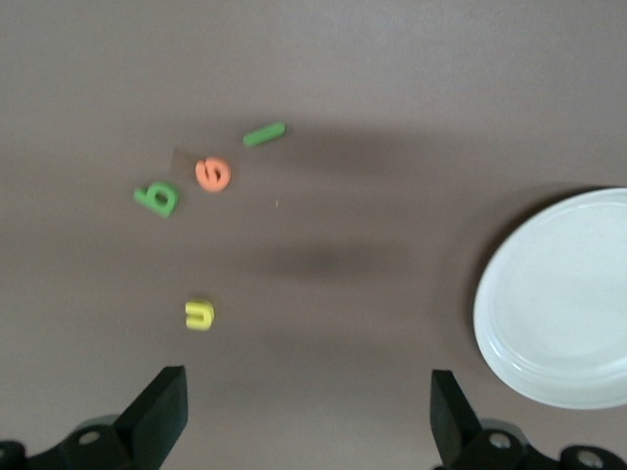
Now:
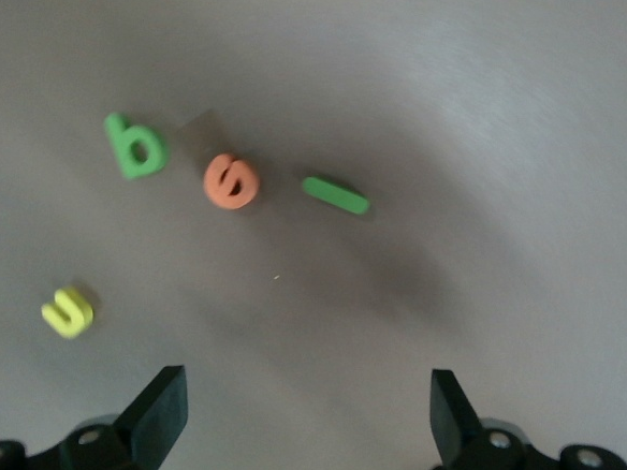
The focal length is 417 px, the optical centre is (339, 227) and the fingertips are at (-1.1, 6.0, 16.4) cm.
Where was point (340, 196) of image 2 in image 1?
[266, 133]
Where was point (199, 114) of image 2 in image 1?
[172, 154]
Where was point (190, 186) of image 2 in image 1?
[198, 193]
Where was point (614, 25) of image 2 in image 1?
out of view
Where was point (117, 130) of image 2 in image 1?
[143, 196]
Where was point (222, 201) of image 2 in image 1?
[216, 185]
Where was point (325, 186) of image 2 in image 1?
[255, 134]
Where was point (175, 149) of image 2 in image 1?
[176, 181]
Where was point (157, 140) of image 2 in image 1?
[164, 184]
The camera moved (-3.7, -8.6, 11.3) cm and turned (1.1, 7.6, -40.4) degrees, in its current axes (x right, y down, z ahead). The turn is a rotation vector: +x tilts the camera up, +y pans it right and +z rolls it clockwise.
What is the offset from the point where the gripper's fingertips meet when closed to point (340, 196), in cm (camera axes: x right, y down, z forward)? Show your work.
In image 1: (266, 133)
Lens distortion: small
With the camera's turn undone = (266, 133) rotated by (-1.1, -7.6, 40.4) degrees = (291, 95)
Disparity in y = 95 - 196 = -101 px
Pixels from centre = 95 - 227 = -132 px
Depth = (focal length * move down - pixels from centre * move ahead) / disparity = (417 * (-8.6) - (-132) * 11.3) / (-101) = (-3586.2 - (-1491.6)) / (-101) = -2094.6 / (-101) = 20.7 cm
Right of the camera = (x - centre x) * depth / focal length = (340 - 339) * 20.7 / 417 = 0.0 cm
Down from the camera = (y - centre y) * depth / focal length = (196 - 227) * 20.7 / 417 = -1.5 cm
From the fingertips = (right, down, depth) - fingertips = (0.0, -1.5, 20.7) - (-1.1, 6.0, 16.4) = (1.1, -7.5, 4.3) cm
Between the fingers? no
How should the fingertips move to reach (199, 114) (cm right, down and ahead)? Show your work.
In image 1: (172, 154)
Lens distortion: small
With the camera's turn undone = (172, 154) rotated by (-1.1, -7.6, 40.4) degrees = (201, 44)
Disparity in y = 44 - 114 = -70 px
Pixels from centre = 44 - 227 = -183 px
Depth = (focal length * move down - pixels from centre * move ahead) / disparity = (417 * (-8.6) - (-183) * 11.3) / (-70) = (-3586.2 - (-2067.9)) / (-70) = -1518.3 / (-70) = 21.7 cm
Right of the camera = (x - centre x) * depth / focal length = (199 - 339) * 21.7 / 417 = -7.3 cm
Down from the camera = (y - centre y) * depth / focal length = (114 - 227) * 21.7 / 417 = -5.9 cm
From the fingertips = (right, down, depth) - fingertips = (-7.3, -5.9, 21.7) - (-1.1, 6.0, 16.4) = (-6.2, -11.9, 5.3) cm
Between the fingers? no
